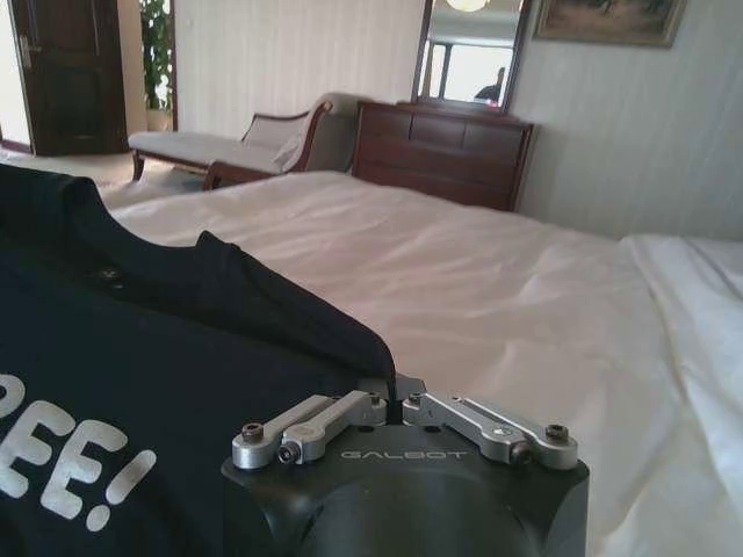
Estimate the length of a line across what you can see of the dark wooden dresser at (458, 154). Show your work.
Actual span ≈ 110.5 cm
Edges: (359, 136), (524, 167)
Span in pixels = √((524 − 359)² + (167 − 136)²) = 168 px
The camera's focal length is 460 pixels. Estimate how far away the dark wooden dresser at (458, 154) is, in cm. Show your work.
Distance from the camera = focal length × actual span / span in pixels = 460 × 110.5 / 168 = 302.6 cm
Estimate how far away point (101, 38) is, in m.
4.258
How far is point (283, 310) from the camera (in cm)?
26.0
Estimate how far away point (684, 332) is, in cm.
74.4
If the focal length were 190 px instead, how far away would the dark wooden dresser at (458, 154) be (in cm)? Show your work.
Distance from the camera = focal length × actual span / span in pixels = 190 × 110.5 / 168 = 125.0 cm
